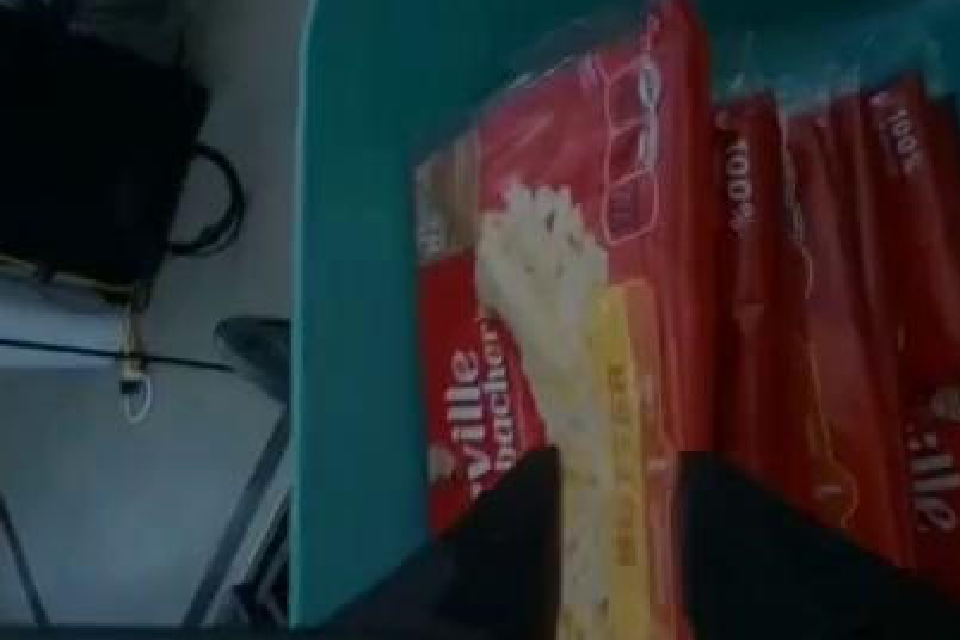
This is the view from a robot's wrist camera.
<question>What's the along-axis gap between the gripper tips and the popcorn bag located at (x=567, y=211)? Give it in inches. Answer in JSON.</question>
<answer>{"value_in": 2.0}</answer>
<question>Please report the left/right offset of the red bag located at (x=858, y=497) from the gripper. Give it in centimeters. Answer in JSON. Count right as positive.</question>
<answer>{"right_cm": 4.5}</answer>
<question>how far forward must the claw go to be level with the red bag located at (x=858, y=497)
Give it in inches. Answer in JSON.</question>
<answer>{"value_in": 1.2}</answer>
